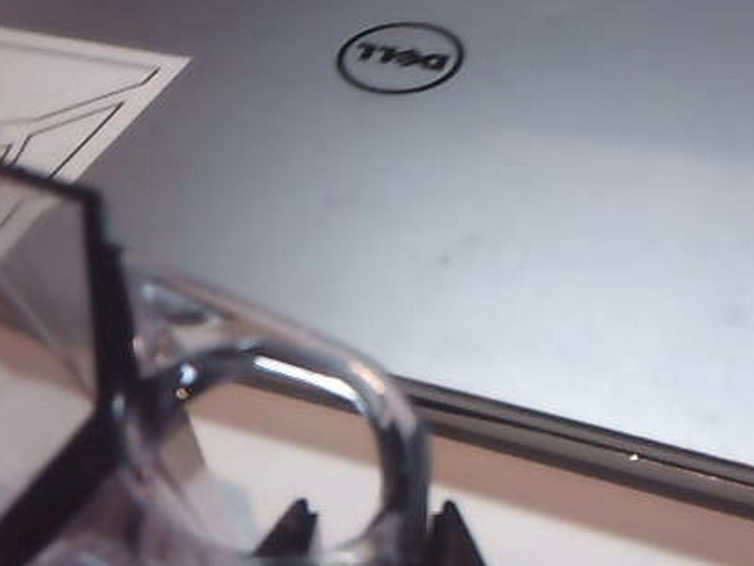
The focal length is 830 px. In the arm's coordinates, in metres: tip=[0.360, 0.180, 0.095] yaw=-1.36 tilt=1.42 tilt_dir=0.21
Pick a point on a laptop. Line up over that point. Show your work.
Laptop: at (590, 193)
Where the gripper would land: below the image
Offset right in the image: about 0.040 m
Offset up in the image: about 0.116 m
Image right, in the arm's axes = (cos(yaw), sin(yaw)) = (cos(-1.36), sin(-1.36)) = (0.209, -0.978)
Image up, in the arm's axes = (-sin(yaw), cos(yaw)) = (0.978, 0.209)
Move = offset right * image right + offset up * image up = 0.040 * (0.209, -0.978) + 0.116 * (0.978, 0.209) = (0.122, -0.015) m
Goal = tip + move = (0.360, 0.180) + (0.122, -0.015) = (0.482, 0.165) m
Length of the move = sqrt(0.122^2 + (-0.015)^2) = 0.123 m
Lined up already (within 0.02 m)? 0.123 >= 0.02, so no
